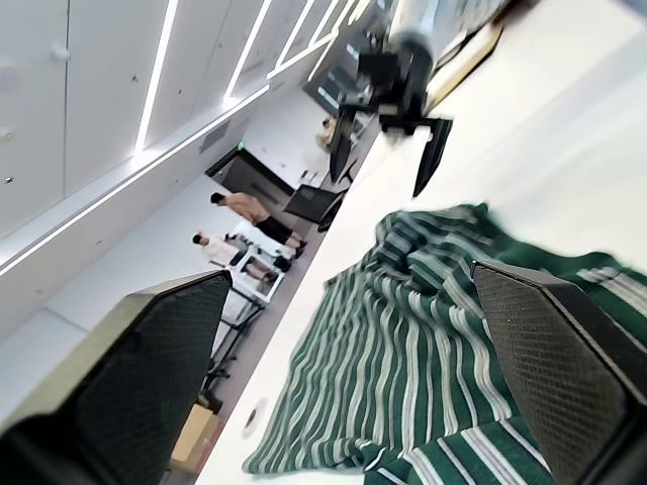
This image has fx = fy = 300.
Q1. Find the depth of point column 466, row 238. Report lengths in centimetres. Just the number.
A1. 32.0

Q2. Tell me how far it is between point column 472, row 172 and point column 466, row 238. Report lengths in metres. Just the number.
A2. 0.160

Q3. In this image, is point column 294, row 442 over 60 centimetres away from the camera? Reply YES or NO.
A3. NO

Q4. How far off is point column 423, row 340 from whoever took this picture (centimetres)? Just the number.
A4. 28.1

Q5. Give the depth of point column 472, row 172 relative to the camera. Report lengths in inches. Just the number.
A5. 16.9

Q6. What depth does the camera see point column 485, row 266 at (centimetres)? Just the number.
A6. 9.4

